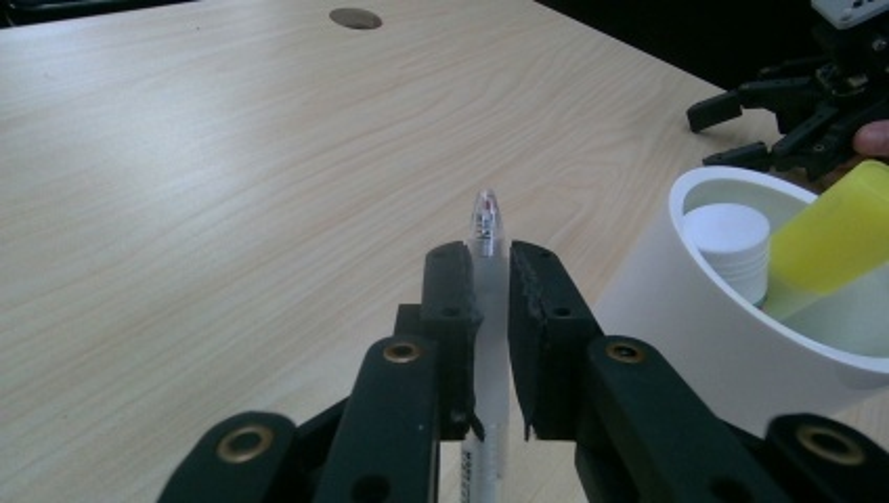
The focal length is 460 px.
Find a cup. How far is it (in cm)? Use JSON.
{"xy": [764, 367], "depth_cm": 12.8}
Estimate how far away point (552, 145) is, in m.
0.343
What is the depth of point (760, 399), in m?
0.136
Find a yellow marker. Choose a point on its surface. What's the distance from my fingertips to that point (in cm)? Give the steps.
Where the fingertips would meet: pixel (483, 281), depth ≈ 11.4 cm
Yellow marker: pixel (831, 242), depth ≈ 13.2 cm
Forward = object depth − fingertip depth = 13.2 − 11.4 = 1.8 cm
Right of the fingertips ≈ 10.4 cm
Down from the fingertips ≈ -1.0 cm
Distance = √(forward² + right² + down²) = √(1.8² + 10.4² + (-1.0)²) = 10.6 cm
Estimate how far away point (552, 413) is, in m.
0.078
